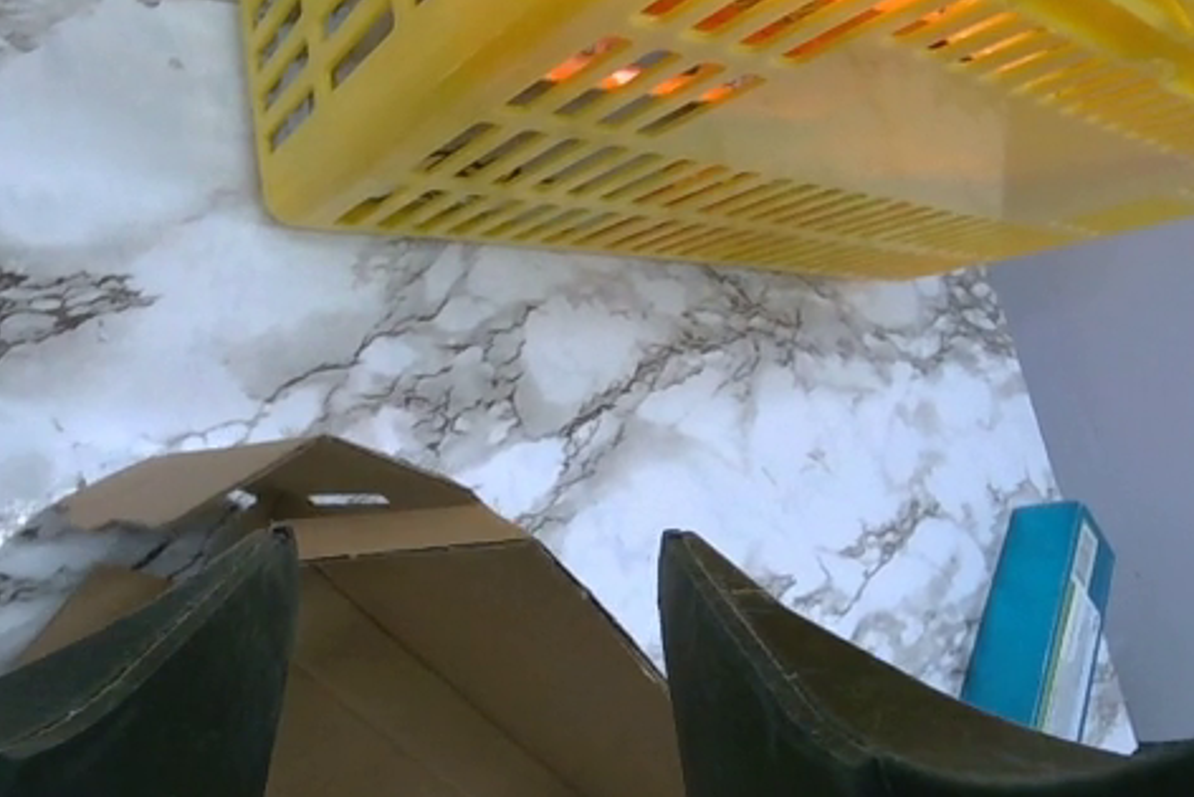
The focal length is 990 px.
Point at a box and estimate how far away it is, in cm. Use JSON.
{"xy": [1030, 671], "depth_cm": 51.4}
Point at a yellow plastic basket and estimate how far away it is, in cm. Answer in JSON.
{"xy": [873, 44], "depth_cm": 22.1}
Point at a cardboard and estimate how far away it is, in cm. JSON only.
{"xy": [479, 795], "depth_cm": 33.1}
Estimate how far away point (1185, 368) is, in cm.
61.6
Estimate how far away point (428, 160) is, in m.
0.27
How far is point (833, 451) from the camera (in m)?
0.50
